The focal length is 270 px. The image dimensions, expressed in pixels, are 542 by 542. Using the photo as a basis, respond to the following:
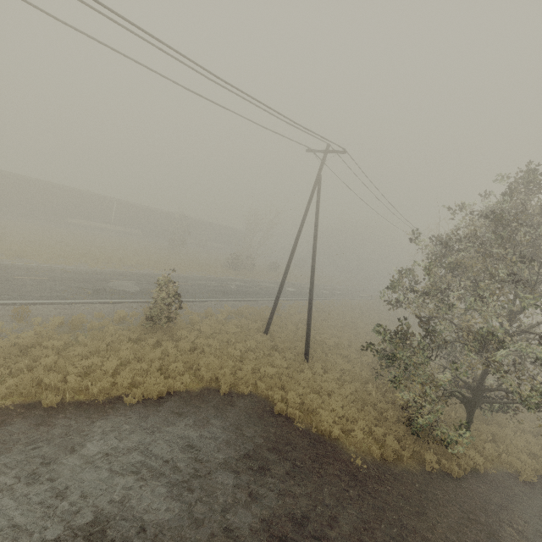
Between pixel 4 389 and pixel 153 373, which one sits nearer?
pixel 4 389

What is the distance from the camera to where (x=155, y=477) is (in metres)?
7.11

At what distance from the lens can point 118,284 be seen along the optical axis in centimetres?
1922

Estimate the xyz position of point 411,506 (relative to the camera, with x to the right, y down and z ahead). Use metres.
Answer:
(4.25, 7.13, 8.23)

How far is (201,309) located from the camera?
19594 mm

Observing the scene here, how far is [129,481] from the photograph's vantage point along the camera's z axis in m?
6.84

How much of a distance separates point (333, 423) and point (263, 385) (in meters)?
3.14

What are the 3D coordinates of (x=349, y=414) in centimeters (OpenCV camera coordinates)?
(330, 605, 1143)

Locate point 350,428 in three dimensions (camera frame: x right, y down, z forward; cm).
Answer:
(311, 617, 1064)

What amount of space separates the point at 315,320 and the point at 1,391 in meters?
20.1

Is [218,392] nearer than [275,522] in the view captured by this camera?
No

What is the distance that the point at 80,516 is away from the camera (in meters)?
5.88

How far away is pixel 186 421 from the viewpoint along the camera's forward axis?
9219 millimetres

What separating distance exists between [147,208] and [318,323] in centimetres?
3383

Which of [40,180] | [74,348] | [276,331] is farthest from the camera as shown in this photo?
[40,180]

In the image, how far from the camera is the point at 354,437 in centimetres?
1023

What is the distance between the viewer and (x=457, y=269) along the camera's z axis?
397 inches

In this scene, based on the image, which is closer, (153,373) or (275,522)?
(275,522)

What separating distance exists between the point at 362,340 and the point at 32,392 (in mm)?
20430

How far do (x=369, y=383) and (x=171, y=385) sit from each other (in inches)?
395

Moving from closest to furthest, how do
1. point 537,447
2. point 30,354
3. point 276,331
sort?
point 30,354 < point 537,447 < point 276,331

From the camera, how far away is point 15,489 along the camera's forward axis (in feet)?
19.8
